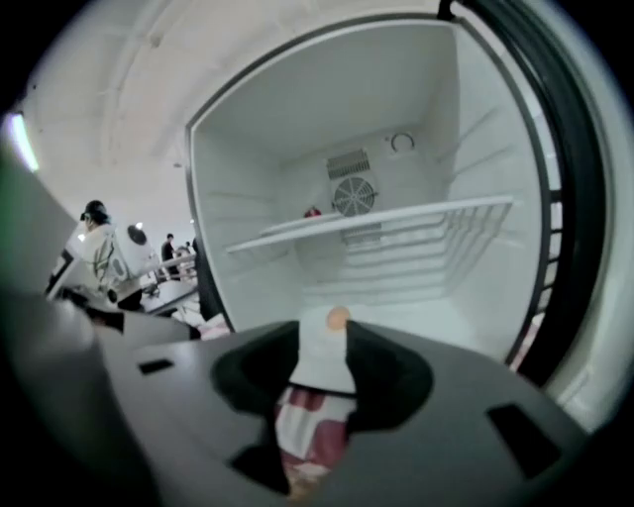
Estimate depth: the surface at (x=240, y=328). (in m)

Close to 0.202 m.

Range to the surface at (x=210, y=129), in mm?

Roughly 156 mm.

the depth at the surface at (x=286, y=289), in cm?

About 32.2 cm from the camera.

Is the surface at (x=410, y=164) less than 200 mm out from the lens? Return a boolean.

False

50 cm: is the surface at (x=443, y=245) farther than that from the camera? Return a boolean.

False

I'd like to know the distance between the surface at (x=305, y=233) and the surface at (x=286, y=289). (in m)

Estimated: 0.209 m.

